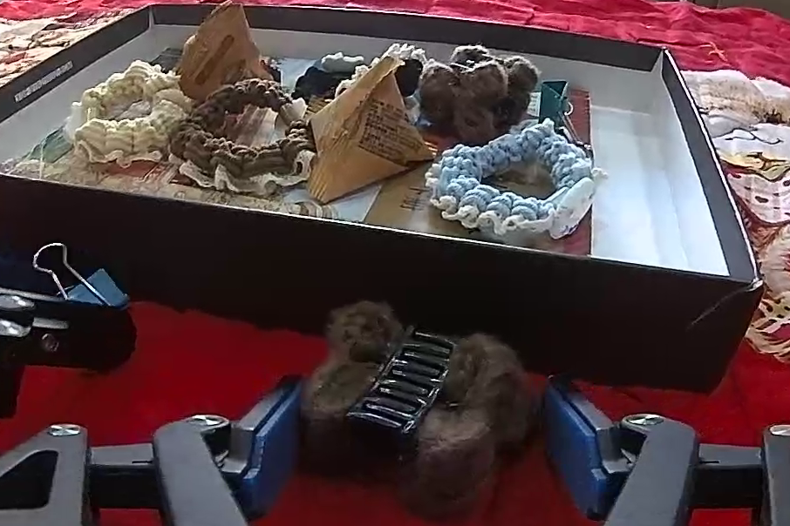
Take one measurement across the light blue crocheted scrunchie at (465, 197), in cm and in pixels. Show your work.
Physical size ≈ 6.0 cm
Opposite edges: (440, 211), (594, 167)
Size in pixels = sqrt((594 - 440)^2 + (211 - 167)^2) = 160 px
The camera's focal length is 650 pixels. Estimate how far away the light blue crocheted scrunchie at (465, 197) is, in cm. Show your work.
Depth = focal length * physical size / size in pixels = 650 * 6.0 / 160 = 24.4 cm
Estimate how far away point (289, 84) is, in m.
0.348
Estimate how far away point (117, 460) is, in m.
0.081
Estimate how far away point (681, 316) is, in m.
0.166
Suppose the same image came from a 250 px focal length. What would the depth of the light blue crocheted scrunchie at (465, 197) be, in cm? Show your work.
Depth = focal length * physical size / size in pixels = 250 * 6.0 / 160 = 9.4 cm
